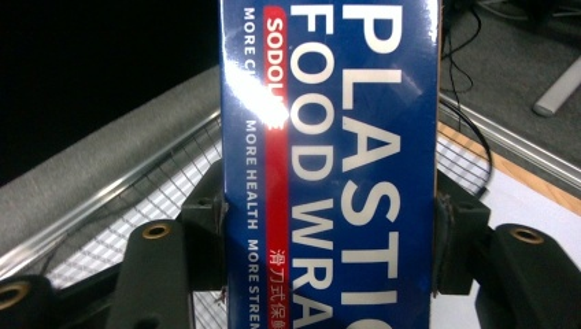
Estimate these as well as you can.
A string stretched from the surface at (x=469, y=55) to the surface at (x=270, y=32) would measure 1585 mm.
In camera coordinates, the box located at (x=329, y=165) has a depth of 64 mm.
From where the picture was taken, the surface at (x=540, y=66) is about 1261 mm away.
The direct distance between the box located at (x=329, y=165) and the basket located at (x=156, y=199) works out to 393 mm.
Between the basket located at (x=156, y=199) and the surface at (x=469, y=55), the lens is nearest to the basket located at (x=156, y=199).
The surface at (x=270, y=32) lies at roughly 62 mm from the camera.
